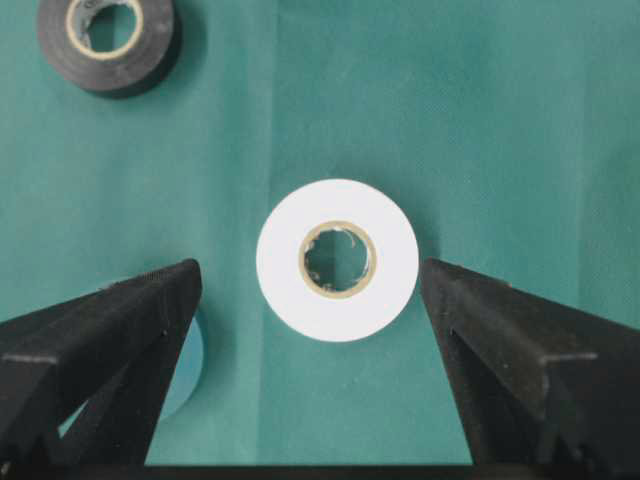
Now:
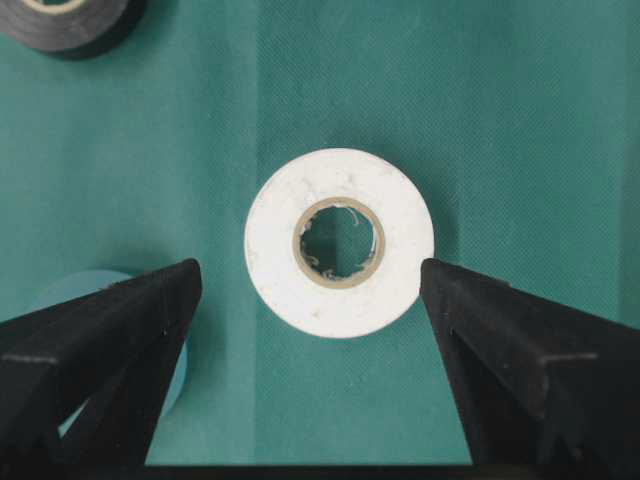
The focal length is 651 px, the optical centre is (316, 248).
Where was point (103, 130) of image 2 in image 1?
[137, 159]
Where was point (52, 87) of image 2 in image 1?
[95, 121]
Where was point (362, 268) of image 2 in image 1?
[356, 283]
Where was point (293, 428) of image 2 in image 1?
[292, 424]
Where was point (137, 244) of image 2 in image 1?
[162, 257]
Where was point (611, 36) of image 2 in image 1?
[571, 93]
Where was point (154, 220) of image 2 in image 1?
[178, 237]
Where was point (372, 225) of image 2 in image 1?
[366, 246]
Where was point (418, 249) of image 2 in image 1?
[405, 266]
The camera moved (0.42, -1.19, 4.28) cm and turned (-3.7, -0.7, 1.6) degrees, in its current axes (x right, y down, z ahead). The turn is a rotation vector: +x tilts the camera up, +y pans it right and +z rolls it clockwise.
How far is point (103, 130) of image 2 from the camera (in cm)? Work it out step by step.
Same point in image 1: (137, 159)
Lens distortion: small
Corrected for the turn = (137, 159) rotated by (3.7, 0.7, -1.6) degrees = (141, 121)
Disparity in x = 141 - 103 = 38 px
Pixels from centre = 141 - 316 = -175 px
Depth = (focal length × move right - pixels from centre × move ahead) / disparity = (651 × 0.42 - (-175) × 4.28) / 38 = (273.42 - (-749)) / 38 = 1022.42 / 38 = 26.9 cm
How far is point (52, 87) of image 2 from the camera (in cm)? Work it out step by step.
Same point in image 1: (95, 121)
Lens distortion: small
Corrected for the turn = (95, 121) rotated by (3.7, 0.7, -1.6) degrees = (97, 84)
Disparity in x = 97 - 52 = 45 px
Pixels from centre = 97 - 316 = -219 px
Depth = (focal length × move right - pixels from centre × move ahead) / disparity = (651 × 0.42 - (-219) × 4.28) / 45 = (273.42 - (-937.32)) / 45 = 1210.74 / 45 = 26.9 cm
